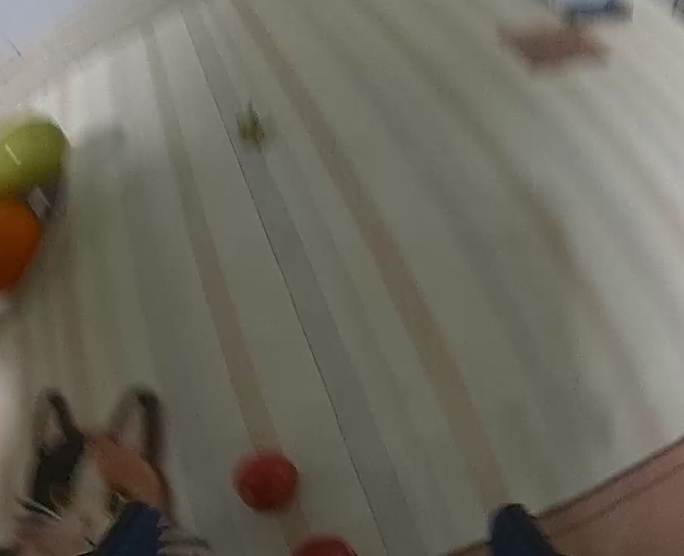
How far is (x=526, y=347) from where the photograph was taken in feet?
0.637

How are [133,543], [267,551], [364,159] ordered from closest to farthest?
[133,543]
[267,551]
[364,159]

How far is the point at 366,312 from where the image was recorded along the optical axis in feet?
0.698

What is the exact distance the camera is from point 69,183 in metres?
0.291

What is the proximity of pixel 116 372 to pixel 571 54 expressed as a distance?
342 mm

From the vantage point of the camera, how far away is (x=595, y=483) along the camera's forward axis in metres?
0.165

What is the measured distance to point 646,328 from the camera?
0.188 meters

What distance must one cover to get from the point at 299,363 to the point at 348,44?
8.56 inches

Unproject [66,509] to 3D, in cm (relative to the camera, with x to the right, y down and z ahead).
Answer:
(-15.1, 11.8, 19.8)

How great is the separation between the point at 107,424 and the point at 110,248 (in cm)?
10.6

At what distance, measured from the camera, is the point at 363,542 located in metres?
0.172

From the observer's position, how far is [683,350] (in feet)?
0.590

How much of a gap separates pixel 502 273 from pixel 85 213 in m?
0.254

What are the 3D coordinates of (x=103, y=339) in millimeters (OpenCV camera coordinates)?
(-132, 29, 234)

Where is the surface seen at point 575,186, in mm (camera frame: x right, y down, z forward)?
(121, -54, 222)

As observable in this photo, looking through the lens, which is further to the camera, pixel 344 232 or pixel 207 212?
pixel 207 212

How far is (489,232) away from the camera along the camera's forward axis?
21.9cm

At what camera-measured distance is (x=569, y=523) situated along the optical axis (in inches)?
6.30

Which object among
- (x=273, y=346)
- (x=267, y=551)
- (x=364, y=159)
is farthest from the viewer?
(x=364, y=159)

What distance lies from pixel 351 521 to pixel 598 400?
121mm

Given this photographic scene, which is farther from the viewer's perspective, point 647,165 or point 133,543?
point 647,165

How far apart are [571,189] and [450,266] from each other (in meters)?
0.081
